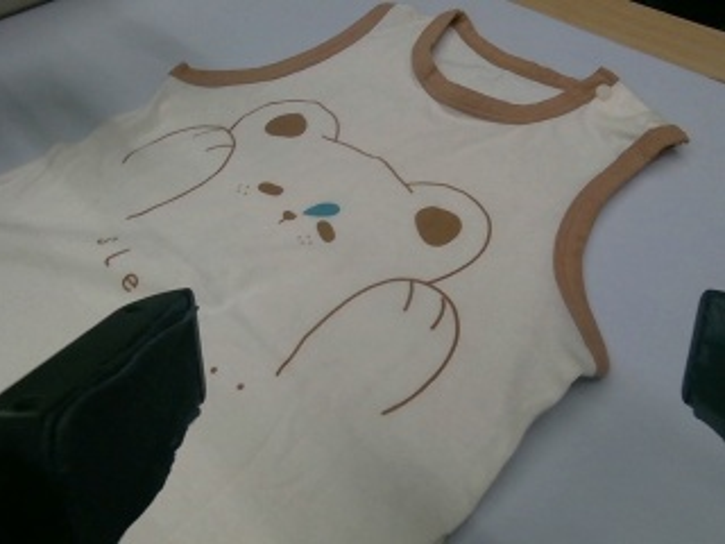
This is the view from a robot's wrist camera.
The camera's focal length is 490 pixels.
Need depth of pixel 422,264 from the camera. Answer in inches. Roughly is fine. That's 8 in.
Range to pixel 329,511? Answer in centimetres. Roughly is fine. It's roughly 15 cm from the lens.
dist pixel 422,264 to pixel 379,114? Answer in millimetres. My estimate is 109 mm.
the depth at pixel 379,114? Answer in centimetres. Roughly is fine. About 28 cm.
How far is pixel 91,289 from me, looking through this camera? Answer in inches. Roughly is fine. 9 in.
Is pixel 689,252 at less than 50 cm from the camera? yes
